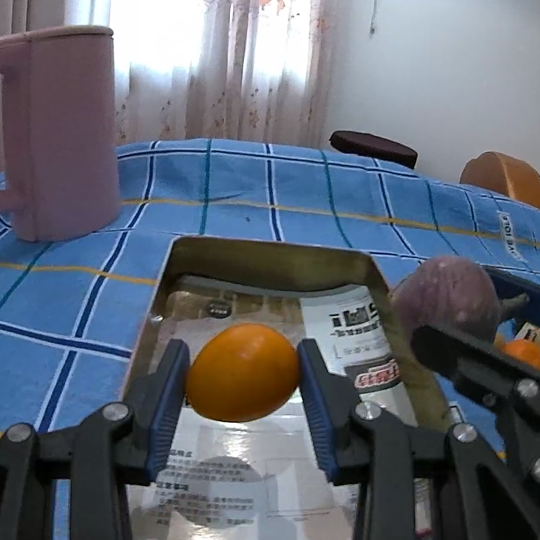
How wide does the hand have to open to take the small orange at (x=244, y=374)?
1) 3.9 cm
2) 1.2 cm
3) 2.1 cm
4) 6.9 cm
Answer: 1) 3.9 cm
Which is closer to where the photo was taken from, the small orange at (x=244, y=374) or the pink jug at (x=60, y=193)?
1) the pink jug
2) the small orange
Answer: 2) the small orange
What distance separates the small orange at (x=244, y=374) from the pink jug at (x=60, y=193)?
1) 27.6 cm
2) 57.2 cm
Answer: 1) 27.6 cm
